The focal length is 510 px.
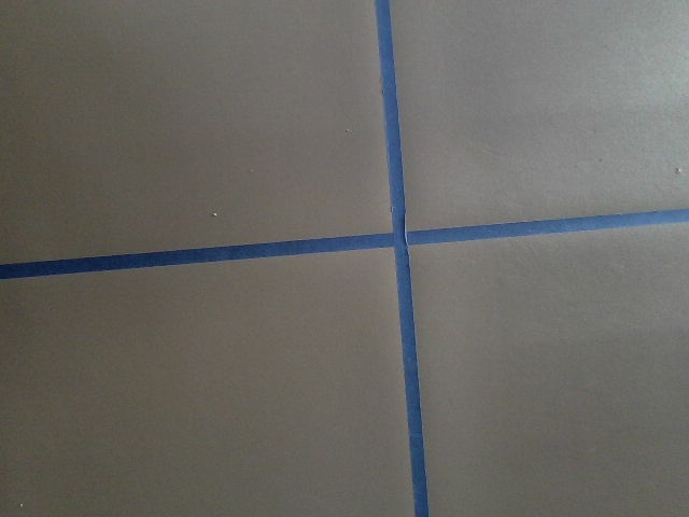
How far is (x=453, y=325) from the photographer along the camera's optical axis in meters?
0.371

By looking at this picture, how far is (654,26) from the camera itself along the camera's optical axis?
14.82 inches

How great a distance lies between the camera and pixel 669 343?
380mm

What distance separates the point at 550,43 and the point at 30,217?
39.3cm

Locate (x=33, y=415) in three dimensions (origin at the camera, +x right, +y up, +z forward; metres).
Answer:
(-0.218, -0.103, 0.355)

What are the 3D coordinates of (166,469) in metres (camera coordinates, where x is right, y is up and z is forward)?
(-0.127, -0.143, 0.360)

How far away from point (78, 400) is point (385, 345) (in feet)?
0.725

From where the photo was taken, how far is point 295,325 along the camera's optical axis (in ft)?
1.195

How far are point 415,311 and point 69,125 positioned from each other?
0.277 meters

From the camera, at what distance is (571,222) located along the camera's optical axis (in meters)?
0.375

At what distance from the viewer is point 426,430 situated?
1.215 feet

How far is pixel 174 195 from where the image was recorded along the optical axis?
1.177 feet

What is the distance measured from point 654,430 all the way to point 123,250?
0.411m

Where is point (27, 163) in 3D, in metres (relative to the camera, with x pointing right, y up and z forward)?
(-0.222, 0.073, 0.353)

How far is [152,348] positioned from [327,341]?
0.124 meters

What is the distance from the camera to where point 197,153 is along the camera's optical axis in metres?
0.359

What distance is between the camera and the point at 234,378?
362 mm

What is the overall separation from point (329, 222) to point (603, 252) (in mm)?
204
